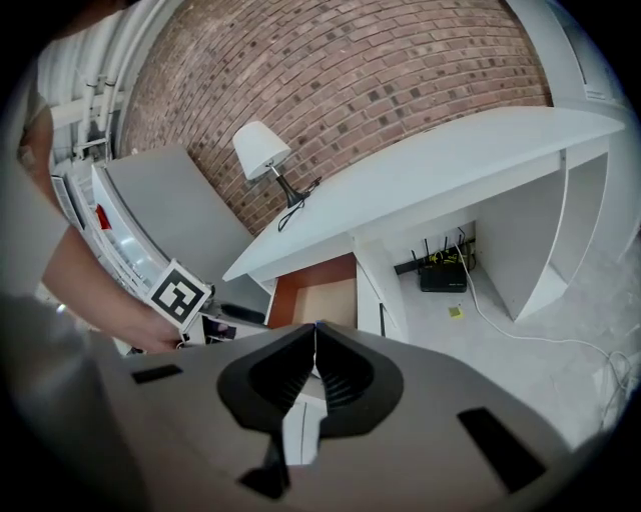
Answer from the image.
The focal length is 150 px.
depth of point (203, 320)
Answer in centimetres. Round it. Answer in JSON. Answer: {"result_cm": 16}
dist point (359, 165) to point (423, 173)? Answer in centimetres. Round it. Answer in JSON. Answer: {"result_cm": 41}
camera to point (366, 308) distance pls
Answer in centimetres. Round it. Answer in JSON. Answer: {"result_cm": 29}
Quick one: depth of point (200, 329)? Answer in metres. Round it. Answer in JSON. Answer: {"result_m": 0.15}
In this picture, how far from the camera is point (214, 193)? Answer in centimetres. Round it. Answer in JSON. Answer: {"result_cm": 80}
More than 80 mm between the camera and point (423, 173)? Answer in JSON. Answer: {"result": true}
